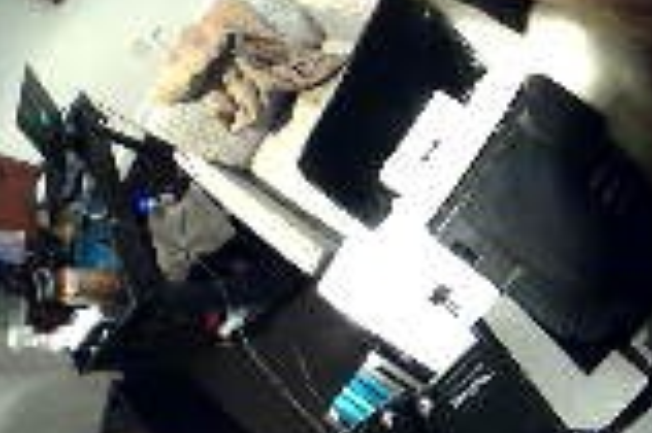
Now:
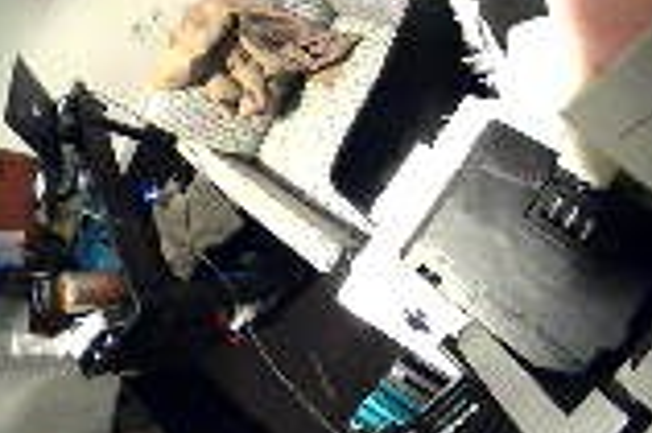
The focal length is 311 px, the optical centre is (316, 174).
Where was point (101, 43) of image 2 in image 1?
[102, 58]
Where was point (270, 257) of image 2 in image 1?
[258, 267]
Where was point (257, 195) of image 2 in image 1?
[250, 204]
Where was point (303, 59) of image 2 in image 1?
[293, 78]
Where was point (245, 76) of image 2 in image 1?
[239, 91]
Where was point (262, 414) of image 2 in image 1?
[248, 422]
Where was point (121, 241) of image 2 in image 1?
[122, 240]
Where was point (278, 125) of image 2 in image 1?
[269, 139]
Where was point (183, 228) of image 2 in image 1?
[179, 234]
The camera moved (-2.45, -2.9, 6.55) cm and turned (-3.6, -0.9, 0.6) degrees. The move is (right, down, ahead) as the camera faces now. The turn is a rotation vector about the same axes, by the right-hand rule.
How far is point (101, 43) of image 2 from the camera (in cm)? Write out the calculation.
In image 1: (102, 58)
Lens distortion: too large to triangulate
Depth by eye ~ 174.8 cm
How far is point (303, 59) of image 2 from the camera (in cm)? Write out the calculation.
In image 1: (293, 78)
Lens distortion: small
Corrected for the turn = (293, 78) rotated by (3.6, 0.9, -0.6) degrees = (296, 56)
Shift in x = 296 - 303 = -7 px, too small to triangulate
Depth by eye ~ 91.5 cm
